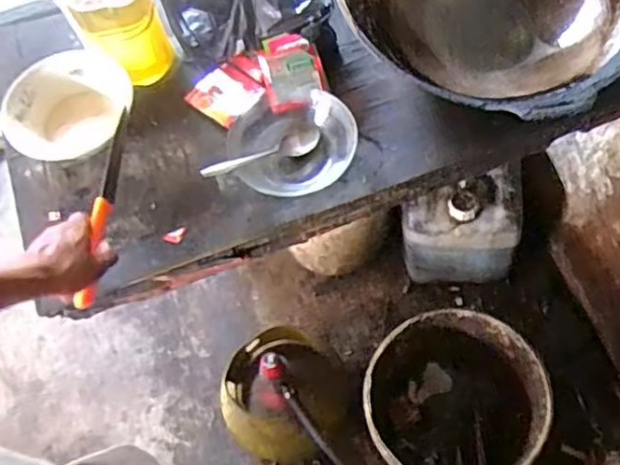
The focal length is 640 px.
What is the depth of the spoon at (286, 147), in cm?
79.3
